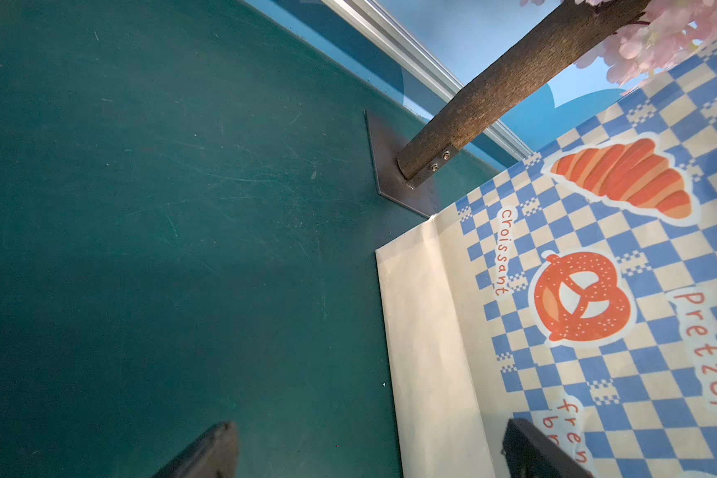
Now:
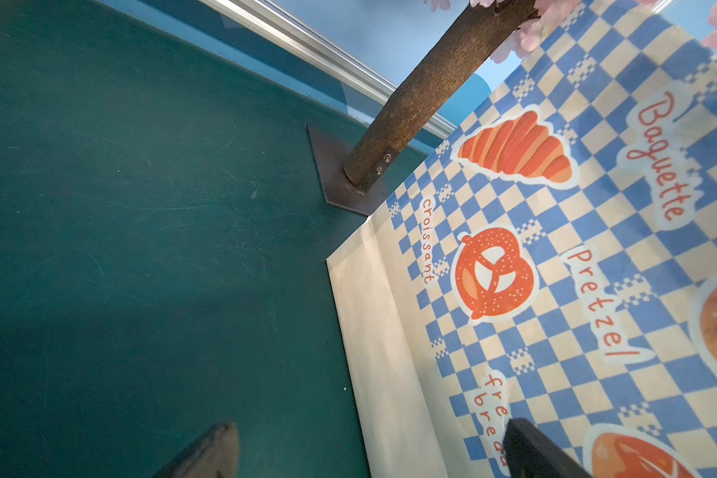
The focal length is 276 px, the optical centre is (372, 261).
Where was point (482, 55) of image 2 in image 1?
[569, 58]
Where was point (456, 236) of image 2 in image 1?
[540, 253]
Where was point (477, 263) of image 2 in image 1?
[563, 285]
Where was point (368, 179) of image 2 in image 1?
[422, 175]
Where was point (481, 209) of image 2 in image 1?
[575, 230]
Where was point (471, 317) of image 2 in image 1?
[549, 338]
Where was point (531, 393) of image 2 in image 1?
[612, 426]
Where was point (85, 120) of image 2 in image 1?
[169, 80]
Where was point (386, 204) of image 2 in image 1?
[455, 206]
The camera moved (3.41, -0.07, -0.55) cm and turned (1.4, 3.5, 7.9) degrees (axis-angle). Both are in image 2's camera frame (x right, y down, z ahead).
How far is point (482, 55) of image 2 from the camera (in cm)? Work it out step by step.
In image 1: (569, 58)
Lens distortion: small, but non-square pixels can throw off triangulation
Depth ~ 29.1 cm
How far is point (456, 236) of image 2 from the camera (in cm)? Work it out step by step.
In image 1: (540, 253)
Lens distortion: small
Without the rotation = (540, 253) rotated by (-1.4, -3.5, -7.9) degrees = (515, 239)
Parallax in x = 515 - 456 = 59 px
Pixels from centre = 515 - 372 = 143 px
Depth = (focal length * move right - pixels from centre * move ahead) / parallax = (276 * 3.41 - 143 * (-0.55)) / 59 = (941.16 - (-78.65)) / 59 = 1019.81 / 59 = 17.3 cm
